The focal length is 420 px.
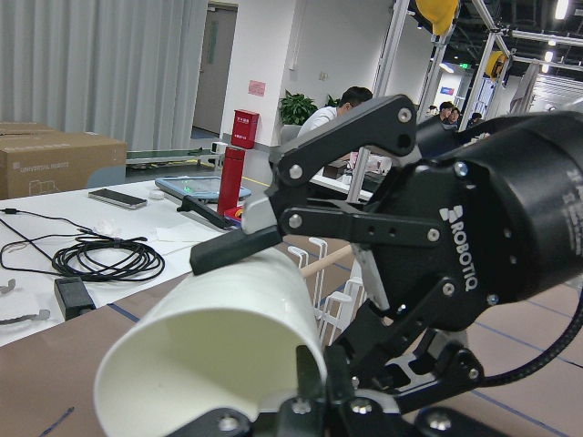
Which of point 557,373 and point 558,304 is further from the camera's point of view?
point 558,304

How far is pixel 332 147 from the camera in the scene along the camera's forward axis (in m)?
0.162

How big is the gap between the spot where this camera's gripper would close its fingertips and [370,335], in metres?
0.036

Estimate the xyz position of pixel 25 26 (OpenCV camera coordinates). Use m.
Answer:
(-1.985, -1.430, 3.102)

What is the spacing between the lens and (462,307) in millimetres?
189

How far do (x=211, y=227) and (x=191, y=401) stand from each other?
1.119m

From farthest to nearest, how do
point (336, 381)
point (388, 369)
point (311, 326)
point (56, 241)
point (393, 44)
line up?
point (393, 44) > point (56, 241) > point (388, 369) > point (311, 326) > point (336, 381)

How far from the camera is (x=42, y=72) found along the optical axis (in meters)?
3.323

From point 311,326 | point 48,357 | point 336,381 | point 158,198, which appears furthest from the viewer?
point 158,198

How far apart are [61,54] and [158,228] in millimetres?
2996

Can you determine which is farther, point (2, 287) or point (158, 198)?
point (158, 198)

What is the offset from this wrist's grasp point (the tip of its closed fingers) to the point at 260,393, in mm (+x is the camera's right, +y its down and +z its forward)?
(-27, 17, 20)

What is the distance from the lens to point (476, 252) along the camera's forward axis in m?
0.184

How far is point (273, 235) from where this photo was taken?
0.540 ft

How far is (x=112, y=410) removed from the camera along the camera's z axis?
0.154 metres

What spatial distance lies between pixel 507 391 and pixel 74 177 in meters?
2.958

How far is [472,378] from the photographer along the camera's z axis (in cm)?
19.5

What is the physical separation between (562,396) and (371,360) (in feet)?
2.229

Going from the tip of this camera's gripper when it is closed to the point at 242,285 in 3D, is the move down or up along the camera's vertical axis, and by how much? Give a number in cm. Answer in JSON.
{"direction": "up", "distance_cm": 3.5}

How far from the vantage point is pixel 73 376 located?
1.686 ft

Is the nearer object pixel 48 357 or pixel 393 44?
pixel 48 357

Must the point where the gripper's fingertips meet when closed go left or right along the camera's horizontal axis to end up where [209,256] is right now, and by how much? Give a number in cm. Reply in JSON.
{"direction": "left", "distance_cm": 4.5}

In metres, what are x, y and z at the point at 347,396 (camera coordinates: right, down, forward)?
(0.015, 0.051, 0.121)

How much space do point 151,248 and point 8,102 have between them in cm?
298.8

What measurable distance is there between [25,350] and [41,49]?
3496mm

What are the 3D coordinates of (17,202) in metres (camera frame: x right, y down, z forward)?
(-0.755, -0.048, 1.153)

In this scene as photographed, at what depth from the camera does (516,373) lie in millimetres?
209
